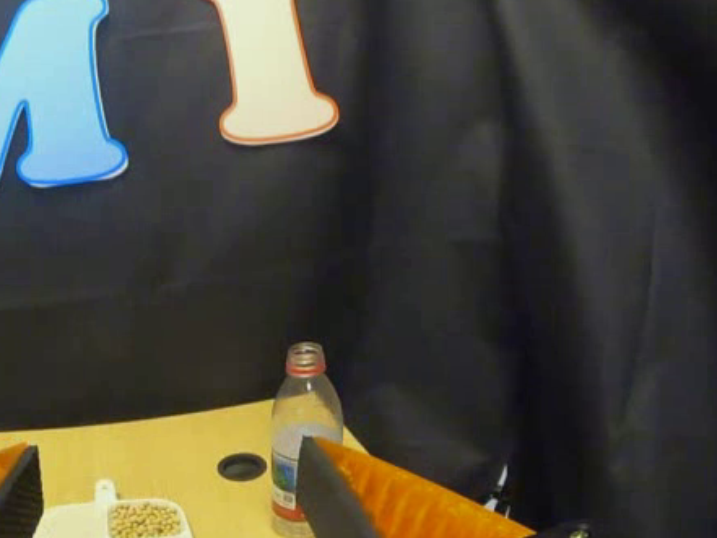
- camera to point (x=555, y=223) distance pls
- roughly 67.6 cm
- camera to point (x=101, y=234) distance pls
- roughly 60.4 cm
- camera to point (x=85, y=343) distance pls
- roughly 61.9 cm
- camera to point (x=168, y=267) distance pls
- roughly 65.2 cm
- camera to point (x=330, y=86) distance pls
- roughly 70.8 cm
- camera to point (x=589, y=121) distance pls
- roughly 63.9 cm
